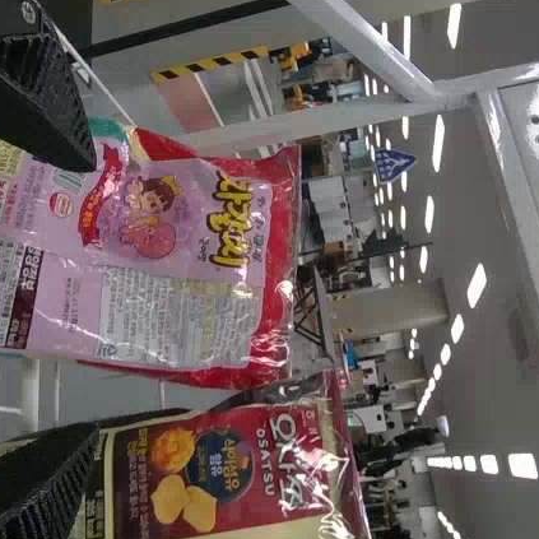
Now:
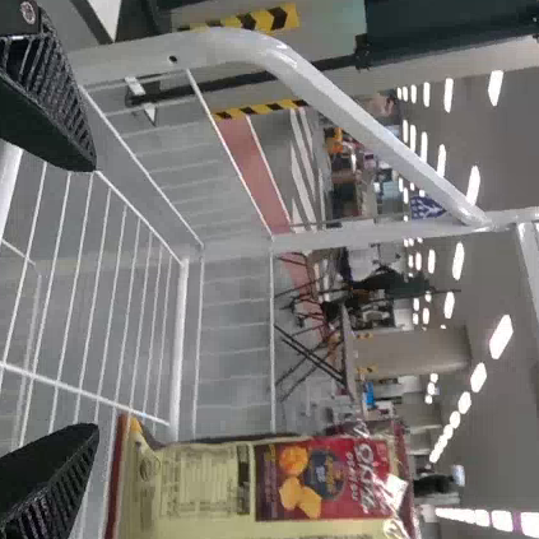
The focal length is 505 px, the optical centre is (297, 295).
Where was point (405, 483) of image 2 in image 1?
[345, 461]
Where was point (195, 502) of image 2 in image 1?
hidden
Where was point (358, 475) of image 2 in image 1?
[275, 460]
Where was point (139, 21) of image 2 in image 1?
out of view
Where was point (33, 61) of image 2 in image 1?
on the gripper
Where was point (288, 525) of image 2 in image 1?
out of view
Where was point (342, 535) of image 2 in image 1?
out of view
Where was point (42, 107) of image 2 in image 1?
on the gripper
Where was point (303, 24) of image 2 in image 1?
out of view
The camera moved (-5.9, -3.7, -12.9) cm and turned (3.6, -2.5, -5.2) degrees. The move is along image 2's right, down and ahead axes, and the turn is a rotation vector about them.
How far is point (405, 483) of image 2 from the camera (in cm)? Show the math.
Same point in image 1: (345, 461)
Lens distortion: small
With the camera's turn undone = (345, 461) rotated by (-3.6, 2.5, 5.2) degrees = (352, 503)
Disparity in x = 352 - 405 = -53 px
Pixels from centre = 352 - 297 = 55 px
Depth = (focal length * move right - pixels from centre * move ahead) / disparity = (505 * (-5.9) - 55 * (-12.9)) / (-53) = (-2979.5 - (-709.5)) / (-53) = -2270 / (-53) = 42.8 cm
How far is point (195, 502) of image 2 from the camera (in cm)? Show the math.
Same point in image 1: hidden, so can't triangulate
Depth by eye ≈ 36.4 cm
